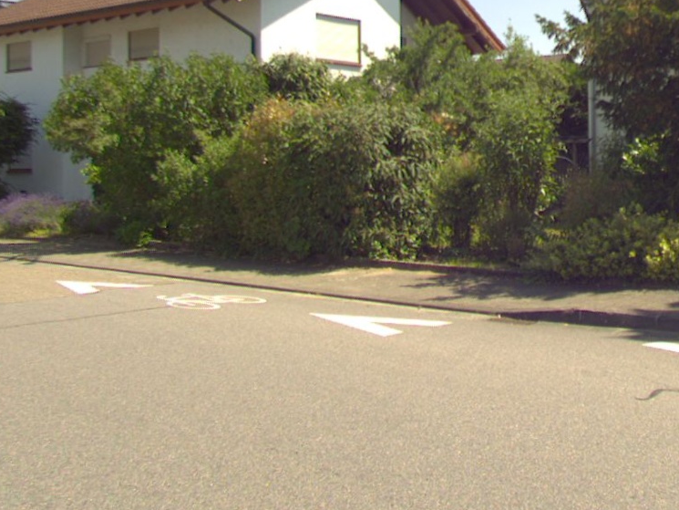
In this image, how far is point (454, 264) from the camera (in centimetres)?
1324

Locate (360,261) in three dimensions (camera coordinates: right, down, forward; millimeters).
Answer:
(321, 80, 13048)

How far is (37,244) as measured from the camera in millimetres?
18915

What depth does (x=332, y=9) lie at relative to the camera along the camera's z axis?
24.5m

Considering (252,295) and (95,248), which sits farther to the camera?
(95,248)

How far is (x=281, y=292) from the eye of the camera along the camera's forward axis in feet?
38.0

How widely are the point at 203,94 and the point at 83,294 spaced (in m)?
5.94

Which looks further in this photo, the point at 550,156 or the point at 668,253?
the point at 550,156

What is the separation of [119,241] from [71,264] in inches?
65.7

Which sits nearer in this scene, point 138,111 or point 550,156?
point 550,156

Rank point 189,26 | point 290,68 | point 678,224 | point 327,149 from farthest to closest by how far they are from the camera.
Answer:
1. point 189,26
2. point 290,68
3. point 327,149
4. point 678,224

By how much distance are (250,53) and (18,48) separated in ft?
33.2

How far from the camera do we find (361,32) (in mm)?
25263

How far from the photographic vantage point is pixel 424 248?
46.0 feet

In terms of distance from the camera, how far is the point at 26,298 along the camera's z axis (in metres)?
11.5

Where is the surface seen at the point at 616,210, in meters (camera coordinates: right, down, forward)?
(3.23, -0.47, 10.32)

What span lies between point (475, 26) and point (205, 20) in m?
8.69

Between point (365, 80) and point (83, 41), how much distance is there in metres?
9.16

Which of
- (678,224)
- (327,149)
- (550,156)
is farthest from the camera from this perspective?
(550,156)

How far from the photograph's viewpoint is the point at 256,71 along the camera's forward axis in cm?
1896

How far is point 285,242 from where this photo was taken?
13709 mm

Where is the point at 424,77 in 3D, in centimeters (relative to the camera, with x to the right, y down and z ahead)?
(216, -440, 2300)

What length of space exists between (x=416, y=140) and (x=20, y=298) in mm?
5492
